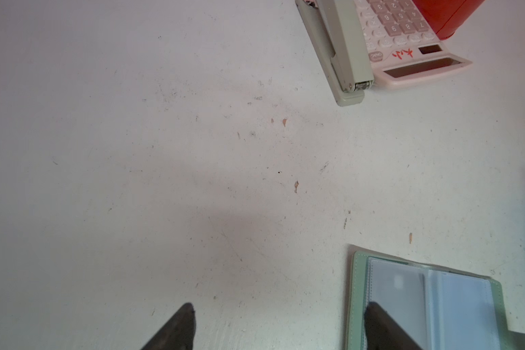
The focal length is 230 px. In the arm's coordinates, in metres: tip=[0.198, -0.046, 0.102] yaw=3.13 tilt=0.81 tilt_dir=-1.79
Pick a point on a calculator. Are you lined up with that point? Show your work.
Calculator: pixel (410, 58)
Spot straight below the gripper: (253, 295)
Offset right in the picture ≈ 0.161 m
Offset up in the picture ≈ 0.221 m
Picture right, in the arm's axes = (cos(yaw), sin(yaw)) = (cos(3.13), sin(3.13)) = (-1.000, 0.012)
Picture up, in the arm's axes = (-sin(yaw), cos(yaw)) = (-0.012, -1.000)
Move = offset right × picture right + offset up × picture up = 0.161 × (-1.000, 0.012) + 0.221 × (-0.012, -1.000) = (-0.164, -0.219) m
New position = tip + move = (0.198, -0.046) + (-0.164, -0.219) = (0.034, -0.265) m
Length of the move = √((-0.164)² + (-0.219)²) = 0.274 m
Lined up (within 0.02 m)? 0.274 ≥ 0.02, so no
